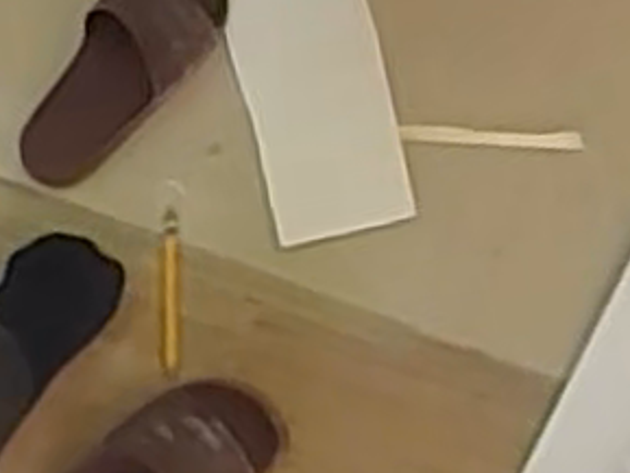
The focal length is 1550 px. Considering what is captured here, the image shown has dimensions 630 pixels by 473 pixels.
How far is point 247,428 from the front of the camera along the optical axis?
1.25 m

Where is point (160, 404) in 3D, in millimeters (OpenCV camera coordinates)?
(-125, 136, 1258)

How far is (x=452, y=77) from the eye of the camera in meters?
1.30

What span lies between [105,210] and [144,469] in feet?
0.72

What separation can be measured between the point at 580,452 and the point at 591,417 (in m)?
0.03

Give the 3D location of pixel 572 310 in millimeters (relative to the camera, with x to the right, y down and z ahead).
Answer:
(208, 60, 1252)

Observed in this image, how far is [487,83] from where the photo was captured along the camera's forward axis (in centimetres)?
130.1

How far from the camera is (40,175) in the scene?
1.31m

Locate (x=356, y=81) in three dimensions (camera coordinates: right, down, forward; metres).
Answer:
(0.035, -0.130, 1.301)

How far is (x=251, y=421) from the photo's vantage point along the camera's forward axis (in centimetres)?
124.9

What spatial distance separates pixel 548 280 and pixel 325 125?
22.6 centimetres

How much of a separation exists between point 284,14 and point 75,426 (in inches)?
15.11

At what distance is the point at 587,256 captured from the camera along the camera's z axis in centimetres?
126.6

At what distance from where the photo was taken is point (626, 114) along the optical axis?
128.5 centimetres

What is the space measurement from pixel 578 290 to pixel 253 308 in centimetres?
26.7

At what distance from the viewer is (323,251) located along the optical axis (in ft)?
4.23

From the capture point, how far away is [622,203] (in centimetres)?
127.4

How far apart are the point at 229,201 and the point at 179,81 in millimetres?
110
